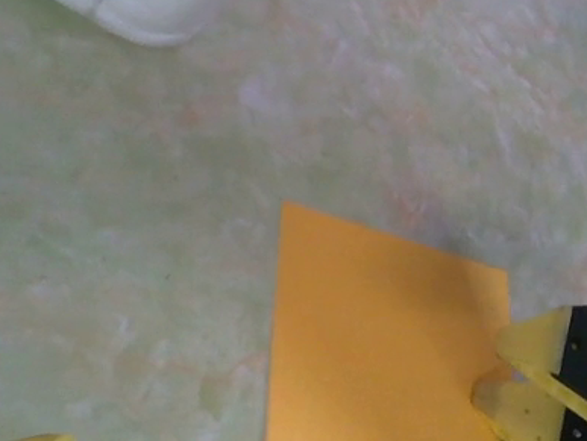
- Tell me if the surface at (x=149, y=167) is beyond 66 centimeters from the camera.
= No
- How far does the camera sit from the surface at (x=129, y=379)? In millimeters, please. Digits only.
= 248
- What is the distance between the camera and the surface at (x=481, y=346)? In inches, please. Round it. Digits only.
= 15
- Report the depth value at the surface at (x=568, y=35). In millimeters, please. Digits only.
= 582
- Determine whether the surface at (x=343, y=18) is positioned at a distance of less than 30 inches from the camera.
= Yes
